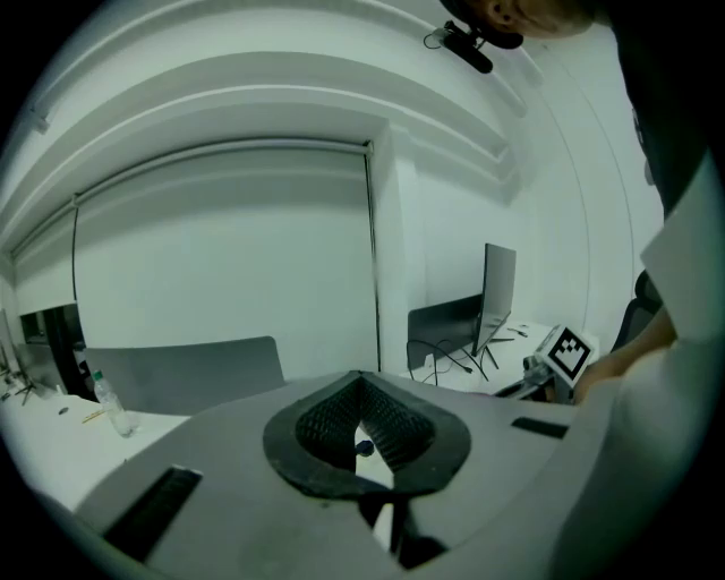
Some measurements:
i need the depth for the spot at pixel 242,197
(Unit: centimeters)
57.2 centimeters
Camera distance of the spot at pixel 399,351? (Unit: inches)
27.3 inches
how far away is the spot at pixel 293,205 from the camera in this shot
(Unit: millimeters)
649 millimeters
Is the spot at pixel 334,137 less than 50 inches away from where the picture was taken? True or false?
true
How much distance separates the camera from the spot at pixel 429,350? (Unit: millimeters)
620 millimeters
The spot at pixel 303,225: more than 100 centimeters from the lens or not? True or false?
false
